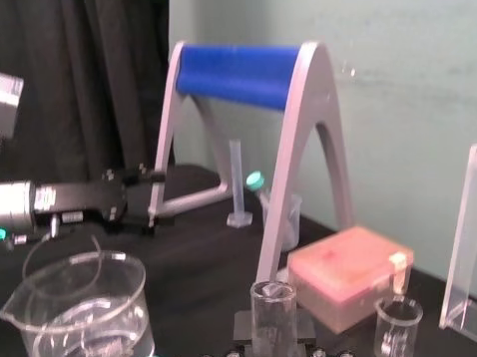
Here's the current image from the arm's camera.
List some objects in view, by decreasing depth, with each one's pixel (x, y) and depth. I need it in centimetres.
1. clear graduated cylinder: [238, 218], 63.7 cm
2. blue and white stand: [298, 83], 39.9 cm
3. pink plastic box: [339, 277], 39.7 cm

